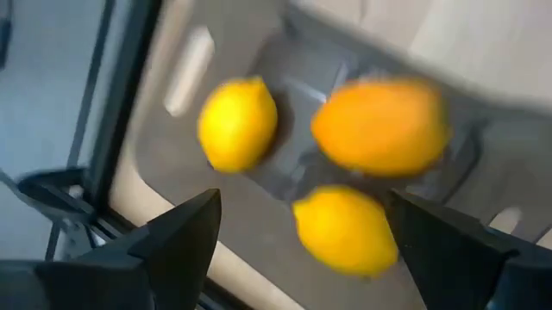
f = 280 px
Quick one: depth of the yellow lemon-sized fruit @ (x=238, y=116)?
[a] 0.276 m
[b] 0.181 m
b
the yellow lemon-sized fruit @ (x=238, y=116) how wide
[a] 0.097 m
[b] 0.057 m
b
